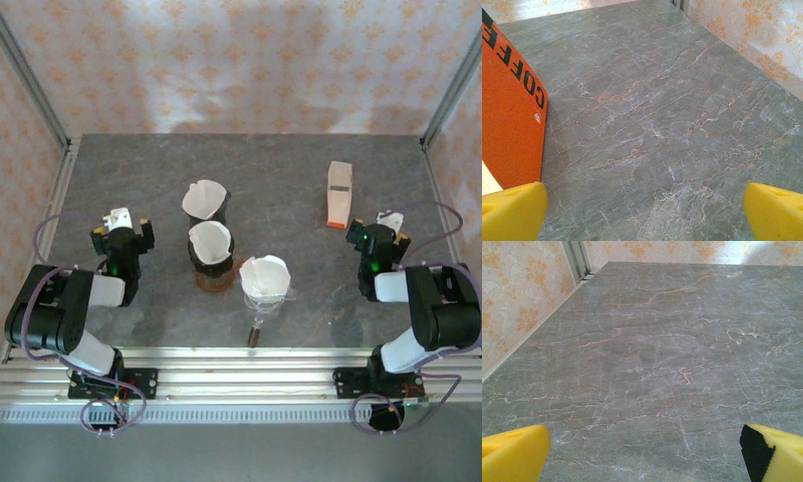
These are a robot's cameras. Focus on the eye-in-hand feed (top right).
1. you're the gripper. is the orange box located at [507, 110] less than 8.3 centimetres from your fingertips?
no
